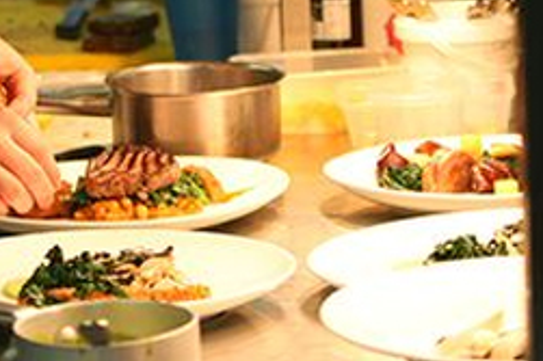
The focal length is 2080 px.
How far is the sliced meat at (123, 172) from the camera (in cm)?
237.3
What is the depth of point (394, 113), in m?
2.621
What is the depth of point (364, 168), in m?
2.344
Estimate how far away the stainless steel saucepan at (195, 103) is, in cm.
267.8
